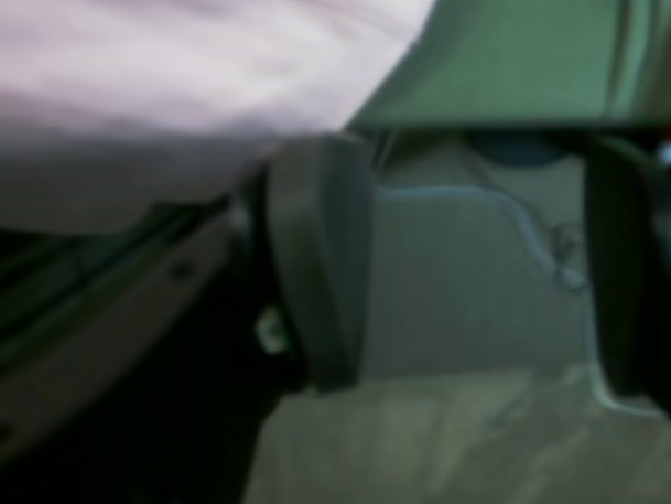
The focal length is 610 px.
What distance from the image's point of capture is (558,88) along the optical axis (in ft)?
0.52

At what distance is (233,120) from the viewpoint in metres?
0.16

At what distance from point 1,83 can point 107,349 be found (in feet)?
0.39

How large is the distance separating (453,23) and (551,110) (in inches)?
1.43

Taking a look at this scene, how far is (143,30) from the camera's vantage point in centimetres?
15.8

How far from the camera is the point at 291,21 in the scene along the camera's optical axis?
0.502 feet

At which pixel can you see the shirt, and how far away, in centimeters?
(44, 17), 15.9 centimeters

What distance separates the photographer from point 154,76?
0.16 meters

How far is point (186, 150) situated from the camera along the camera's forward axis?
0.554 ft

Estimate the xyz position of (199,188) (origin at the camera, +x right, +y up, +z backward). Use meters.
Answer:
(-0.036, 0.018, -0.180)

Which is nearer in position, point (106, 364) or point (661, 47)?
point (106, 364)

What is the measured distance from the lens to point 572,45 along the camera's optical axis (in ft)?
0.51

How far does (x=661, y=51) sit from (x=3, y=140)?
173 mm

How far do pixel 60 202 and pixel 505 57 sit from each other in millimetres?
129

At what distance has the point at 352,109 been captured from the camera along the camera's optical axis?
6.43 inches

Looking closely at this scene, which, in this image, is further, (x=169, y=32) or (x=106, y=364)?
(x=169, y=32)

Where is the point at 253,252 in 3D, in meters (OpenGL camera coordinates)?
(-0.010, 0.000, -0.089)

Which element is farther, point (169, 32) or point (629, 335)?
point (169, 32)
